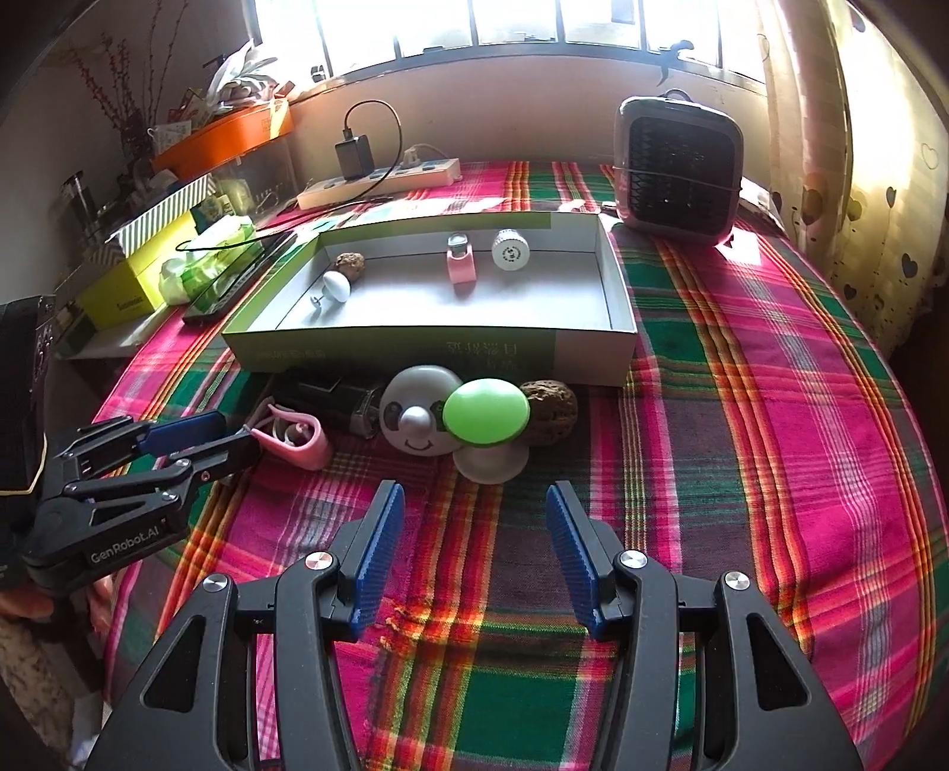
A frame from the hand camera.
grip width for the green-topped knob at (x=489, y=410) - 3.3 cm
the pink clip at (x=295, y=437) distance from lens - 16.7 cm
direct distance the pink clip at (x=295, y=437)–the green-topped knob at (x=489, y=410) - 10.0 cm
